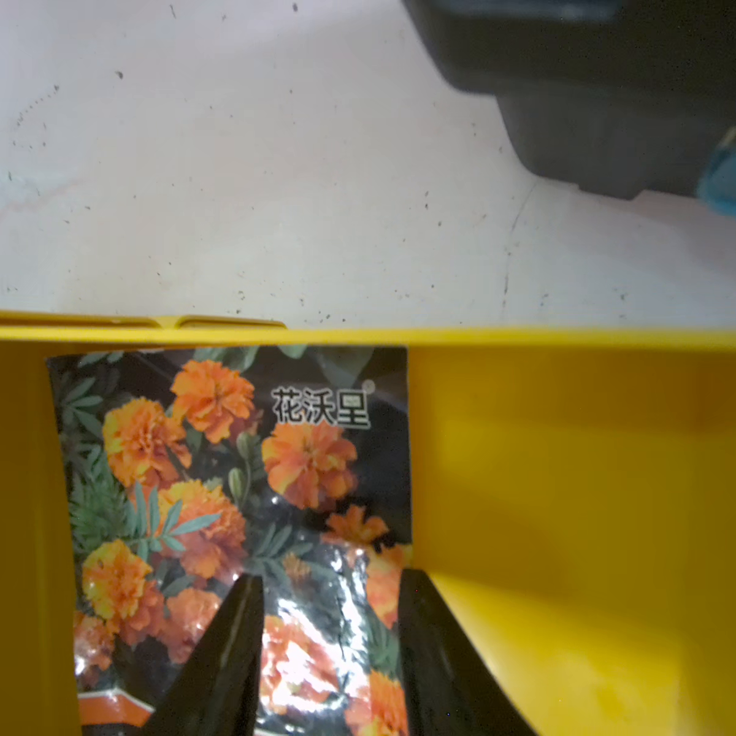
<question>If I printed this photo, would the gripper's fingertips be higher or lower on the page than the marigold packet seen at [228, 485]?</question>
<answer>lower</answer>
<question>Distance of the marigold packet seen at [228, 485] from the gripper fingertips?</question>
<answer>1.5 inches</answer>
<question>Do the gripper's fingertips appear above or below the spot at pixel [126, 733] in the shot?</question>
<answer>above</answer>
